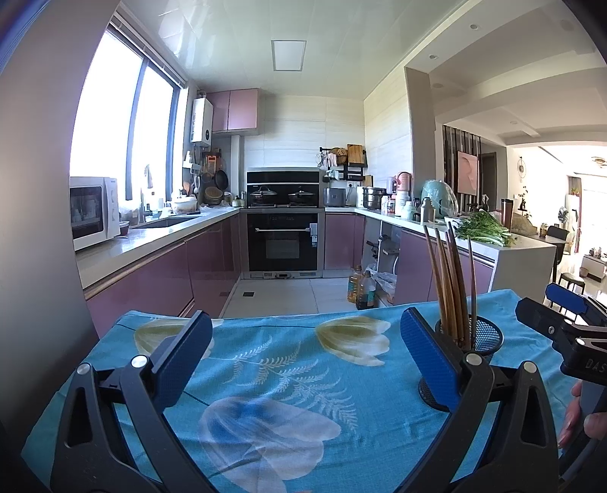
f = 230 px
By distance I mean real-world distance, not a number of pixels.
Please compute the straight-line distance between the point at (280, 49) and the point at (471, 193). ~3.62 m
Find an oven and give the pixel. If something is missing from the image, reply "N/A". (283, 243)
